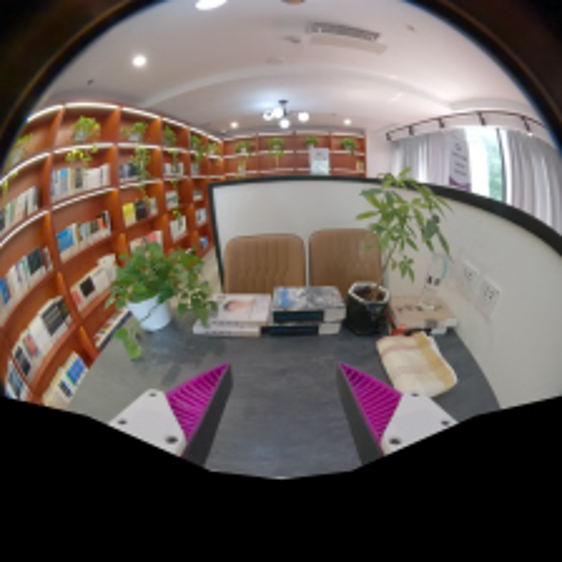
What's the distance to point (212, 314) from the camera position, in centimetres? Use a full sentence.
The z-distance from the camera to point (212, 314) is 64.9 centimetres.
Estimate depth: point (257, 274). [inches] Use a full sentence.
The range from the camera to point (257, 274) is 44.2 inches.
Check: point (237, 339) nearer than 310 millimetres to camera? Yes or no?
no
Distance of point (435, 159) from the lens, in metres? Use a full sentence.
Point (435, 159) sits 2.167 metres from the camera.
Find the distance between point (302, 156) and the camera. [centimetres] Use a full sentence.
From the lens, point (302, 156) is about 411.3 centimetres away.
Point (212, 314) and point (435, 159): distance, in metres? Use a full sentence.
The estimated distance from point (435, 159) to point (212, 314) is 3.402 metres.
